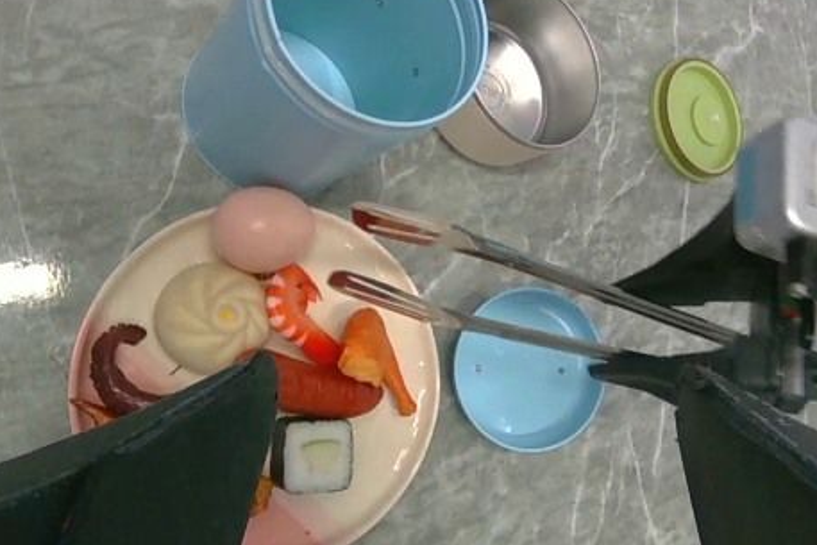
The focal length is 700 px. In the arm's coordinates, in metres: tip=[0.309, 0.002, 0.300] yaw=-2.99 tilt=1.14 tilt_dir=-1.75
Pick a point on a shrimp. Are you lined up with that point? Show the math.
Shrimp: at (292, 288)
Spot straight below the gripper: (192, 389)
Offset right in the image ≈ 0.043 m
Offset up in the image ≈ 0.057 m
Image right, in the arm's axes = (cos(yaw), sin(yaw)) = (cos(-2.99), sin(-2.99)) = (-0.989, -0.151)
Image up, in the arm's axes = (-sin(yaw), cos(yaw)) = (0.151, -0.989)
Move = offset right * image right + offset up * image up = 0.043 * (-0.989, -0.151) + 0.057 * (0.151, -0.989) = (-0.034, -0.063) m
Target = tip + move = (0.309, 0.002) + (-0.034, -0.063) = (0.275, -0.061) m
Distance to move = sqrt((-0.034)^2 + (-0.063)^2) = 0.072 m
Lined up (within 0.02 m)? 0.072 >= 0.02, so no
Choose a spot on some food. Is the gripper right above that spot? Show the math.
Food: at (211, 306)
Spot straight below the gripper: (192, 389)
Offset right in the image ≈ -0.002 m
Offset up in the image ≈ 0.042 m
Image right, in the arm's axes = (cos(yaw), sin(yaw)) = (cos(-2.99), sin(-2.99)) = (-0.989, -0.151)
Image up, in the arm's axes = (-sin(yaw), cos(yaw)) = (0.151, -0.989)
Move = offset right * image right + offset up * image up = -0.002 * (-0.989, -0.151) + 0.042 * (0.151, -0.989) = (0.008, -0.041) m
Target = tip + move = (0.309, 0.002) + (0.008, -0.041) = (0.317, -0.039) m
Distance to move = sqrt(0.008^2 + (-0.041)^2) = 0.042 m
Lined up (within 0.02 m)? 0.042 >= 0.02, so no
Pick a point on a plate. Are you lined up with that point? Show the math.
Plate: at (303, 529)
Spot straight below the gripper: (192, 389)
Offset right in the image ≈ 0.065 m
Offset up in the image ≈ -0.080 m
Image right, in the arm's axes = (cos(yaw), sin(yaw)) = (cos(-2.99), sin(-2.99)) = (-0.989, -0.151)
Image up, in the arm's axes = (-sin(yaw), cos(yaw)) = (0.151, -0.989)
Move = offset right * image right + offset up * image up = 0.065 * (-0.989, -0.151) + (-0.080) * (0.151, -0.989) = (-0.076, 0.069) m
Target = tip + move = (0.309, 0.002) + (-0.076, 0.069) = (0.233, 0.071) m
Distance to move = sqrt((-0.076)^2 + 0.069^2) = 0.103 m
Lined up (within 0.02 m)? 0.103 >= 0.02, so no
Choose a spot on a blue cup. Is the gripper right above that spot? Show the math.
Blue cup: at (351, 43)
Spot straight below the gripper: (192, 389)
Offset right in the image ≈ 0.066 m
Offset up in the image ≈ 0.206 m
Image right, in the arm's axes = (cos(yaw), sin(yaw)) = (cos(-2.99), sin(-2.99)) = (-0.989, -0.151)
Image up, in the arm's axes = (-sin(yaw), cos(yaw)) = (0.151, -0.989)
Move = offset right * image right + offset up * image up = 0.066 * (-0.989, -0.151) + 0.206 * (0.151, -0.989) = (-0.034, -0.214) m
Target = tip + move = (0.309, 0.002) + (-0.034, -0.214) = (0.275, -0.212) m
Distance to move = sqrt((-0.034)^2 + (-0.214)^2) = 0.217 m
Lined up (within 0.02 m)? 0.217 >= 0.02, so no
